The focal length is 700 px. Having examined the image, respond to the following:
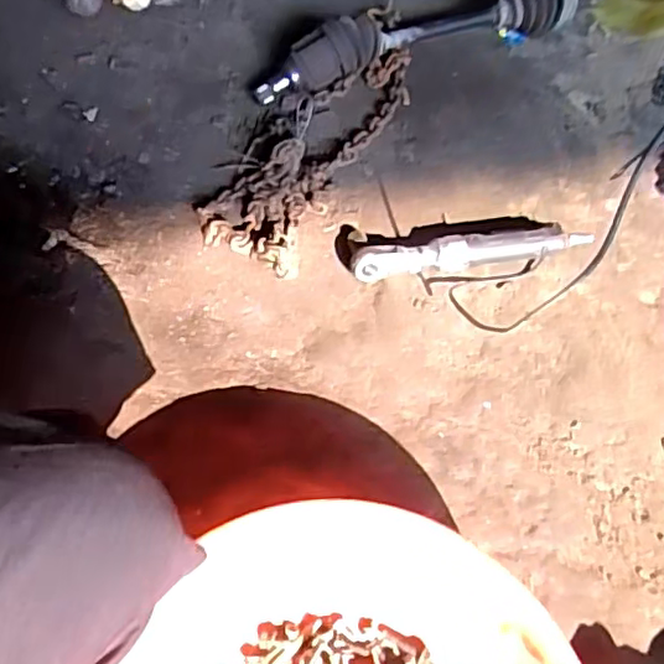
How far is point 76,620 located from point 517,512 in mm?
442

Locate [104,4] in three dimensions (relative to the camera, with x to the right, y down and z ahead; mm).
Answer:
(-351, -506, 1085)

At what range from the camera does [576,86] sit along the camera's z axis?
3.368ft

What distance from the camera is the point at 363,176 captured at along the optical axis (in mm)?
911

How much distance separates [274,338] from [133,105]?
0.49m

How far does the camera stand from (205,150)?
0.95 metres

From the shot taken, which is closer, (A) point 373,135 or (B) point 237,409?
(B) point 237,409

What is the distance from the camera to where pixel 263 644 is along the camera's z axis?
59.5cm

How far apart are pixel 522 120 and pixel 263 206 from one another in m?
0.40

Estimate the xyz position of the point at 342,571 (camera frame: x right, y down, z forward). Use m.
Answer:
(0.009, 0.202, 0.591)

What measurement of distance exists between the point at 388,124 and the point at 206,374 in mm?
439

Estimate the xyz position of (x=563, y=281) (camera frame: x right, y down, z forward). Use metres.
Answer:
(0.269, -0.058, 0.818)

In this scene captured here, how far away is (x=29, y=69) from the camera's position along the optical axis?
1042 mm

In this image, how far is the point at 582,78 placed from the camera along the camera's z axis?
1.04 metres

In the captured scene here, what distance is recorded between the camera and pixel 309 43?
946 mm

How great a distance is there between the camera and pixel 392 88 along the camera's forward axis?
985 millimetres

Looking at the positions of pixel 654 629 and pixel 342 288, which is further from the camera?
pixel 342 288

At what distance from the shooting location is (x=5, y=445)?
39.5 centimetres

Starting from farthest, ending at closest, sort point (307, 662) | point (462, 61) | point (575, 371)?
point (462, 61) → point (575, 371) → point (307, 662)

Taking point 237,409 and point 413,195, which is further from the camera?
point 413,195

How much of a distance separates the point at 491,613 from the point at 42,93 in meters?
0.90

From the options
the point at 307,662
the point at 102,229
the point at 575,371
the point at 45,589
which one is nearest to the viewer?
the point at 45,589

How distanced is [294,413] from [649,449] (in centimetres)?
36.7
